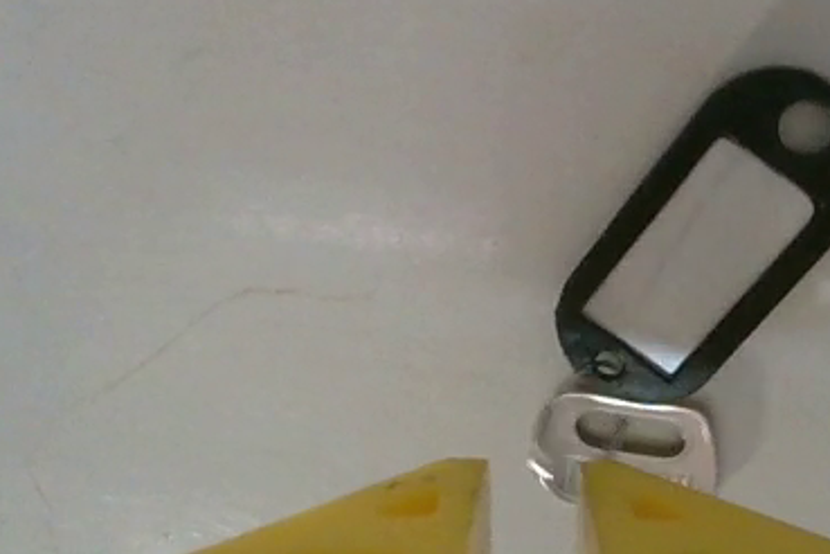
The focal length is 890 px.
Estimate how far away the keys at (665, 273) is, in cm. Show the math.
Real span ≈ 2.3 cm
Endpoints: (599, 238), (759, 324)
Span in the image = √((759 - 599)² + (324 - 238)²) = 182 px
Distance from the camera = focal length · real span / span in the image = 890 · 2.3 / 182 = 11.2 cm
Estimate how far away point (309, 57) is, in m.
0.113
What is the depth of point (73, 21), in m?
0.119
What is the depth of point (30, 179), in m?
0.129
